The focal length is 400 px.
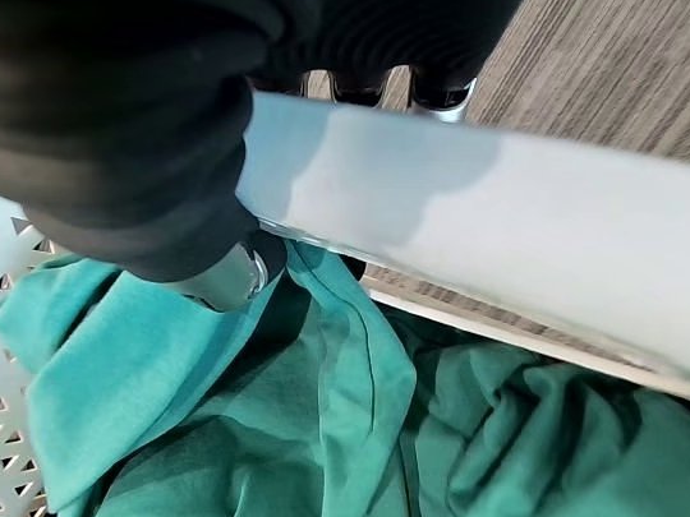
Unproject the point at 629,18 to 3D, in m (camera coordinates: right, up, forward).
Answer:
(0.377, 0.319, 0.581)

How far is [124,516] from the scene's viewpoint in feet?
0.386

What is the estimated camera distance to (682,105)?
0.552 m

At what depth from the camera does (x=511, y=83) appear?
0.654 meters

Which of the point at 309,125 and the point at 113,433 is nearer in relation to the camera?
the point at 309,125

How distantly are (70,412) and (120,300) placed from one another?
42 millimetres

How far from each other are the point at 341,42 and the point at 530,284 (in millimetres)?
54

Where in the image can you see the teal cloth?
[311, 441]

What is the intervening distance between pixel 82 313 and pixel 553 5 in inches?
29.14

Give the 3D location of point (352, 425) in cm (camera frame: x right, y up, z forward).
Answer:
(0.2, -5.1, 12.1)

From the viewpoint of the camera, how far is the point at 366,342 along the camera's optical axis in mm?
119

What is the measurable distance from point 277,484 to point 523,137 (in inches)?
4.72

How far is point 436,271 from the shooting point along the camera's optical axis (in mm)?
83

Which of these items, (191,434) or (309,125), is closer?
(309,125)

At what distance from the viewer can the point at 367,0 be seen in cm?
6.4

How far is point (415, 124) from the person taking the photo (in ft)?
0.245

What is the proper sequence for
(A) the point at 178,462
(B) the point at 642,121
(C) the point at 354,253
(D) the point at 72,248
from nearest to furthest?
(D) the point at 72,248 < (C) the point at 354,253 < (A) the point at 178,462 < (B) the point at 642,121

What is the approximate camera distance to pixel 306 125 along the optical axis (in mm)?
81
